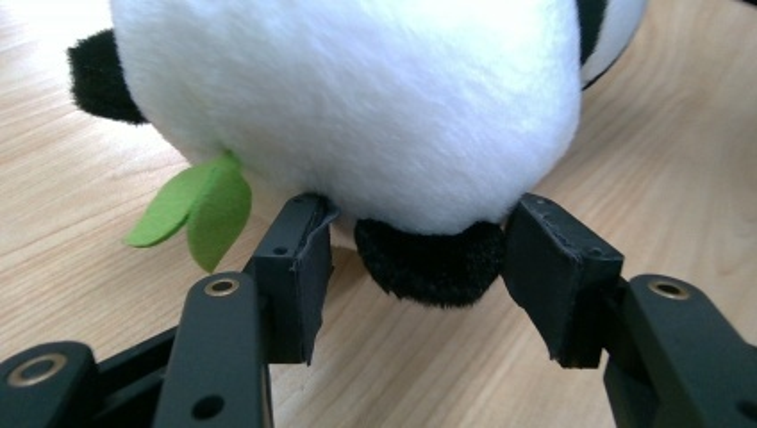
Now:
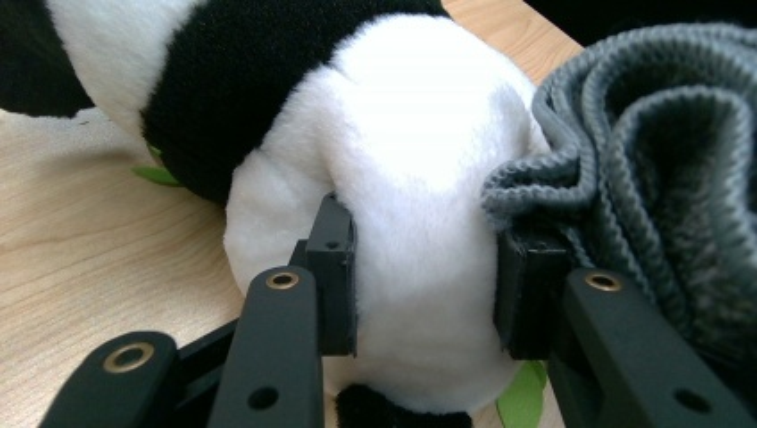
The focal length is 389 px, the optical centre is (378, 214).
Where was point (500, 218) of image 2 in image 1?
moved
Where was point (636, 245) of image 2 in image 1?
moved
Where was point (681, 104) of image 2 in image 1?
moved
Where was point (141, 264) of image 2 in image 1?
hidden
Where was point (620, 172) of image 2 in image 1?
moved
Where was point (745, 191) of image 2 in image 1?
out of view
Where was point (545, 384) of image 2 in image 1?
hidden
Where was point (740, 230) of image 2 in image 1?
out of view
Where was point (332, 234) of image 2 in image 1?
on the gripper
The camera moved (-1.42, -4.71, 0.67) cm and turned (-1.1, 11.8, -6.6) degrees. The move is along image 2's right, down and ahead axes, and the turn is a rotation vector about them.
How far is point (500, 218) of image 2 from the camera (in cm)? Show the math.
Match in image 1: it moved, so can't triangulate
Depth by eye: about 8.8 cm
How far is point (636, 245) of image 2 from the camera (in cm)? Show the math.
Match in image 1: it moved, so can't triangulate
Depth by eye: about 7.3 cm
